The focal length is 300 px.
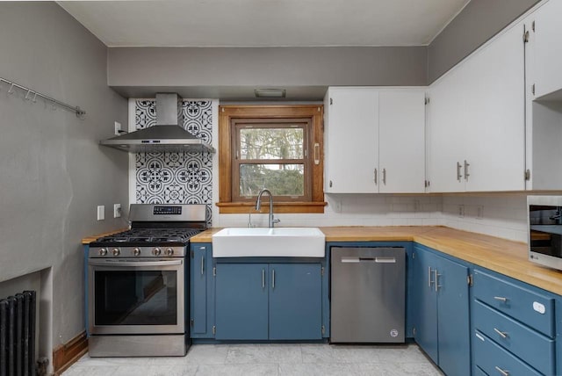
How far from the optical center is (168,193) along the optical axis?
117 inches

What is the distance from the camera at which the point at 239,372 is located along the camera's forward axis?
2051mm

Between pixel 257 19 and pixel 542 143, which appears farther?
pixel 257 19

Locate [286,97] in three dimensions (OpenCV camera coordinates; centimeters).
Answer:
(6, -87, 291)

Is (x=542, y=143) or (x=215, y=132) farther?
(x=215, y=132)

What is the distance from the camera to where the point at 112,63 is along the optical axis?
2.60m

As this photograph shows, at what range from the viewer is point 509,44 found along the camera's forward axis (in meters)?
1.65

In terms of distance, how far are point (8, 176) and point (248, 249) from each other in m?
1.50

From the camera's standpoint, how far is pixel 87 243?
89.1 inches

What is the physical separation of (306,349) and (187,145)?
1891mm

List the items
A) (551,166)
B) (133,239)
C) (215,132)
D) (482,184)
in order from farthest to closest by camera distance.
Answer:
(215,132) → (133,239) → (482,184) → (551,166)

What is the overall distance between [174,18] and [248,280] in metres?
2.03

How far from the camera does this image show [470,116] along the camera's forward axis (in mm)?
2025

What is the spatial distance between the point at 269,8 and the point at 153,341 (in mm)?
2539

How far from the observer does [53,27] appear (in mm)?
1995

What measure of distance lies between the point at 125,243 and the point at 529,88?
2684 mm

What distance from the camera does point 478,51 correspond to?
195cm

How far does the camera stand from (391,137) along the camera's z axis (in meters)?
2.61

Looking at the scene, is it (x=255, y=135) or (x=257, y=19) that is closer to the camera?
(x=257, y=19)

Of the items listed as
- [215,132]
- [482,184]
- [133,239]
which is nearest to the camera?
[482,184]

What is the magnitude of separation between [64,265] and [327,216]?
2181 mm

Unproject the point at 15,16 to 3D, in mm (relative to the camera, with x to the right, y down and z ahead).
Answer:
(-1521, -983, 1716)

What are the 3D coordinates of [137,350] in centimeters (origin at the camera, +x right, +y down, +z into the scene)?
(-107, 120, 223)
